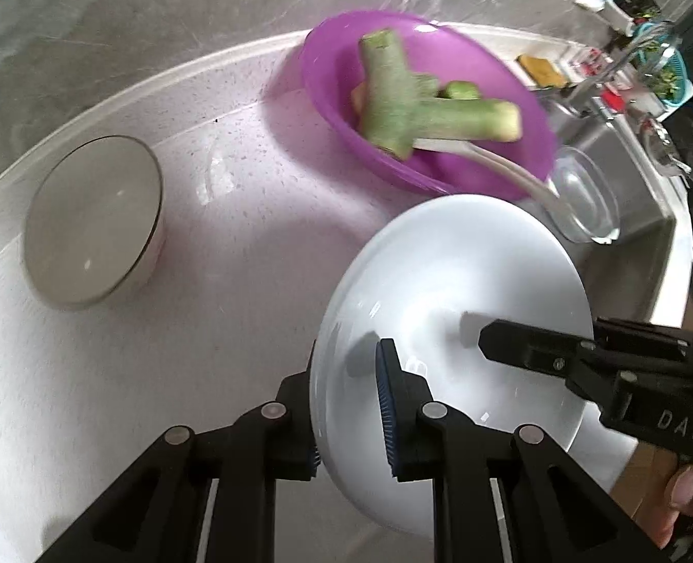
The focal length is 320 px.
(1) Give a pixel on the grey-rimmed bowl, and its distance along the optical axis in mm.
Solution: (93, 219), 165 mm
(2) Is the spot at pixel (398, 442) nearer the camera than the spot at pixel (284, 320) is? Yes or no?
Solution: yes
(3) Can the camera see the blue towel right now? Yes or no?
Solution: no
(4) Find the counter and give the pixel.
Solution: (209, 259)
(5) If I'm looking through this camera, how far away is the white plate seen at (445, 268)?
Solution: 138 mm
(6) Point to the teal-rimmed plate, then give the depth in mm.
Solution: no teal-rimmed plate in view
